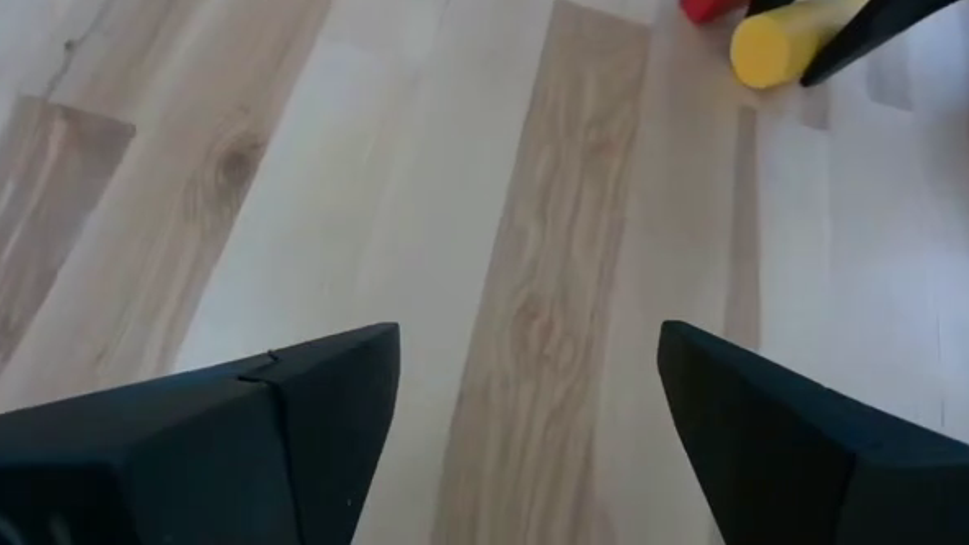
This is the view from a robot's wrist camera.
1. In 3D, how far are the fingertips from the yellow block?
Around 18.5 centimetres, I'd say.
